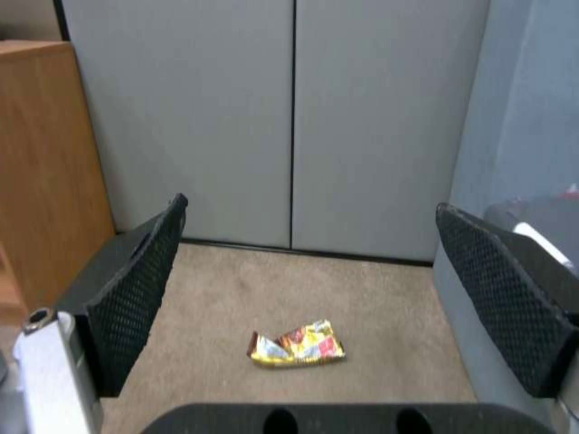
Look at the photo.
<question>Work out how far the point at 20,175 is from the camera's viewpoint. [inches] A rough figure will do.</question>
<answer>24 inches, roughly.</answer>
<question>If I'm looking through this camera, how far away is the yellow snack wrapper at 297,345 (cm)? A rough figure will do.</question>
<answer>61 centimeters or so.</answer>
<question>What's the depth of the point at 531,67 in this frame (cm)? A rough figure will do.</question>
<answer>Its depth is about 48 centimeters.</answer>
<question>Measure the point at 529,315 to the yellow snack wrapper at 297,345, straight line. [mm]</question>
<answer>Around 570 millimeters.</answer>
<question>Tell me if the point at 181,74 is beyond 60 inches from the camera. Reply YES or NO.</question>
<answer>NO</answer>
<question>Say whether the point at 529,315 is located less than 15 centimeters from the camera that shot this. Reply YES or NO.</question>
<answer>YES</answer>
